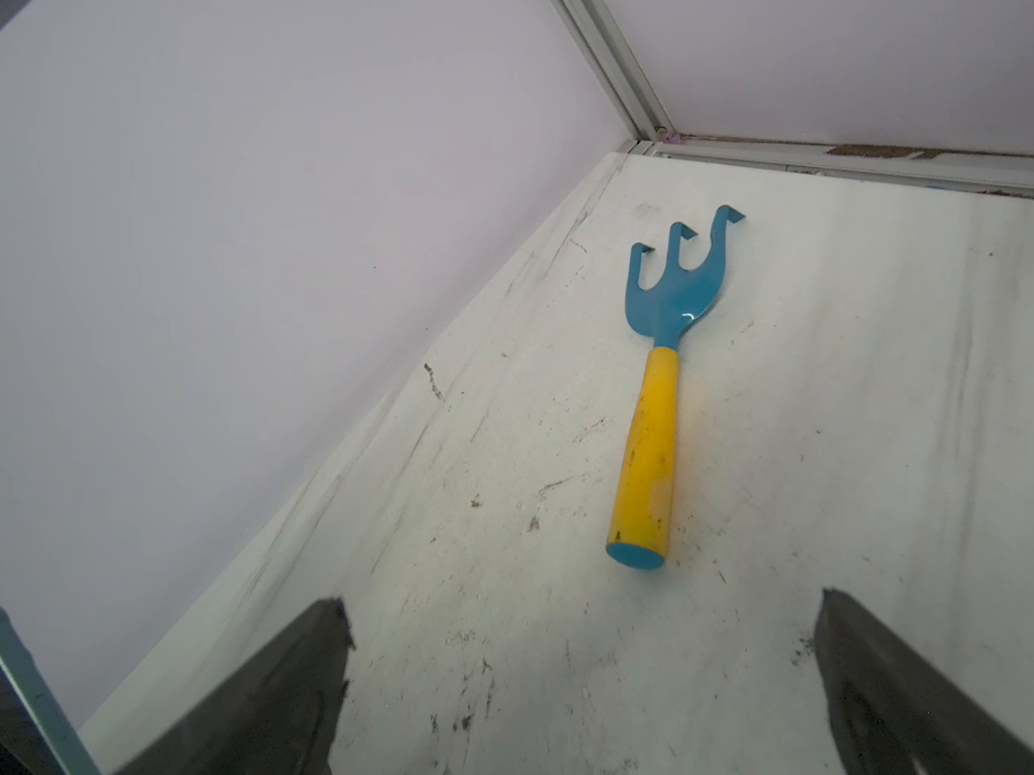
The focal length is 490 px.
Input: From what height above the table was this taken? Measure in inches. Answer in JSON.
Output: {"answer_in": 8}
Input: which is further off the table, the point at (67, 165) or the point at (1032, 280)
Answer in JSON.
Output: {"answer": "point at (67, 165)"}
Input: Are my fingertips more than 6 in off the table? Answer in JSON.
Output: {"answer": false}
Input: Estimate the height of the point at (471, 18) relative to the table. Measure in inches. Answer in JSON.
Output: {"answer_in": 6}
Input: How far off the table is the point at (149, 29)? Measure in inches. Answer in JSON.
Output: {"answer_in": 12}
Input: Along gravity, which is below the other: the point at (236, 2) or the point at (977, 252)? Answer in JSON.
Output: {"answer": "point at (977, 252)"}
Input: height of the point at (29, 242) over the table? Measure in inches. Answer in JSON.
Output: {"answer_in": 11}
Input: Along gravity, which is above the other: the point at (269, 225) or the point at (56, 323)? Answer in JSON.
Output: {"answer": "point at (56, 323)"}
